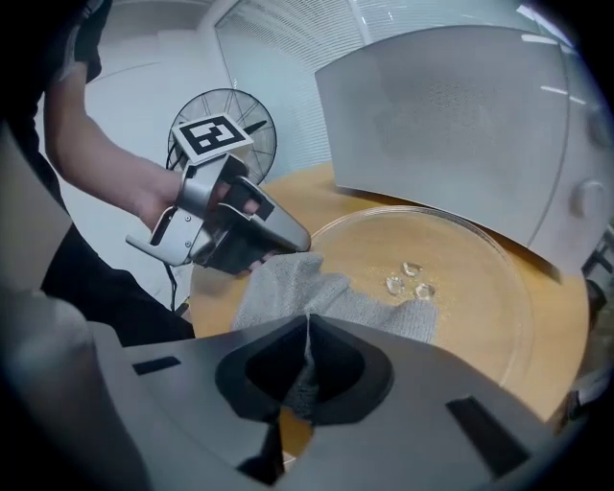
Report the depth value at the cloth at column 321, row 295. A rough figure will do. 120 mm
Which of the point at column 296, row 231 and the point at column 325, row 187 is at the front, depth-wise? the point at column 296, row 231
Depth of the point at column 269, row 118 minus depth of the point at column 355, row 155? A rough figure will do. 513 mm
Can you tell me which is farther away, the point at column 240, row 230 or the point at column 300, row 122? the point at column 300, row 122
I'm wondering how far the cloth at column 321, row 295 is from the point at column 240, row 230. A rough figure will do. 110 mm
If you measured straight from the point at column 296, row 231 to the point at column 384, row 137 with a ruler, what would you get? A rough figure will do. 195 mm
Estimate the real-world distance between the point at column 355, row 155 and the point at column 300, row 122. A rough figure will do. 883 mm
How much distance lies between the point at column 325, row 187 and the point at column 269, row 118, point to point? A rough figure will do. 819 mm
